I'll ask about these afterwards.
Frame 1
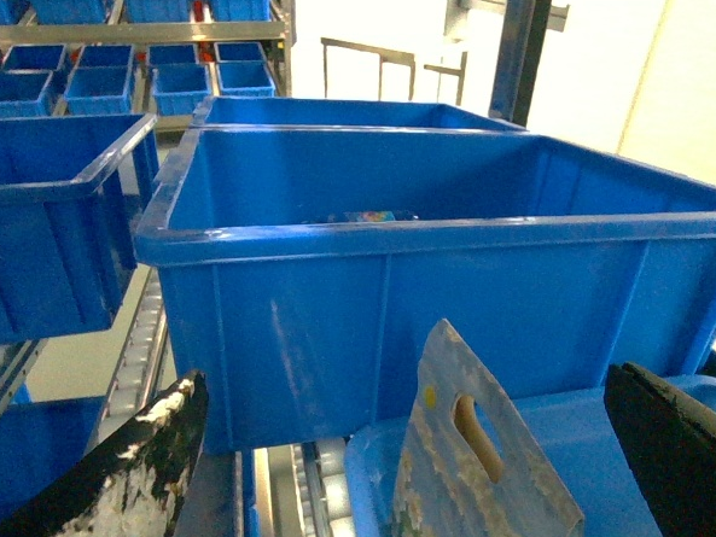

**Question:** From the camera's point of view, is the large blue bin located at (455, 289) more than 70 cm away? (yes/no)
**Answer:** No

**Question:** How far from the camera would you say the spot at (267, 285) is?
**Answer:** Roughly 28 cm from the viewpoint.

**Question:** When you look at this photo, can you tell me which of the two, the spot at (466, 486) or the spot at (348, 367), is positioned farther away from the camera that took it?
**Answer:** The more distant is the spot at (348, 367).

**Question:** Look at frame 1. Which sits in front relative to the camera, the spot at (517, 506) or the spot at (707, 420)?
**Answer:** The spot at (707, 420), by the look of it.

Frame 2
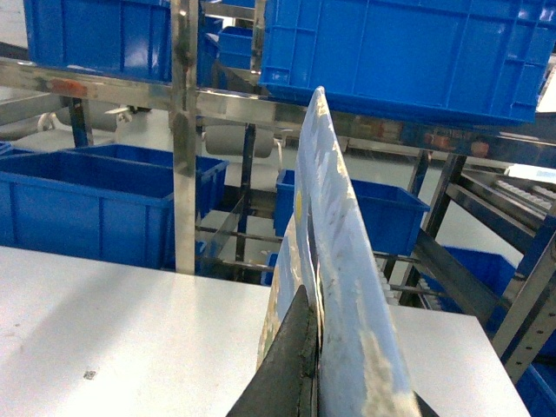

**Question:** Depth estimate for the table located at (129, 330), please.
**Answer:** The depth is 55 cm.

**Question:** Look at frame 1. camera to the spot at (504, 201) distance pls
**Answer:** About 69 cm from the camera.

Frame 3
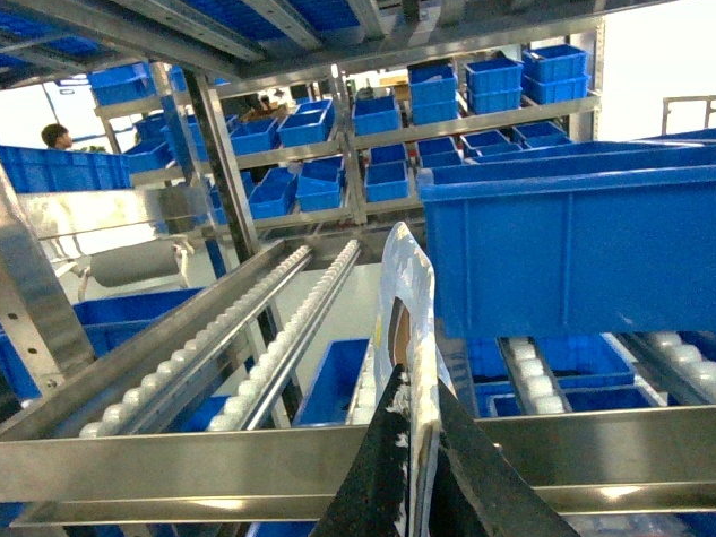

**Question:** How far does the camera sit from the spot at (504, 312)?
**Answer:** I'd estimate 50 cm.

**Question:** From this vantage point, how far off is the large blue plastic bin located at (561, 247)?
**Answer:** 47 cm or so.

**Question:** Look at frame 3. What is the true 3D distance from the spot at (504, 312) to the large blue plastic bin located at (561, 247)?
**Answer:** Approximately 9 cm.

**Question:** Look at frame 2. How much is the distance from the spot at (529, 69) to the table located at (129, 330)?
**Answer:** That's roughly 71 cm.

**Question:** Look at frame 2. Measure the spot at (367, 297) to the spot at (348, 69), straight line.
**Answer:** Estimated: 48 cm.

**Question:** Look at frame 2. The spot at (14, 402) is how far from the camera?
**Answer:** About 43 cm from the camera.

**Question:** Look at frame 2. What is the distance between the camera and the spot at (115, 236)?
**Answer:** Approximately 73 cm.

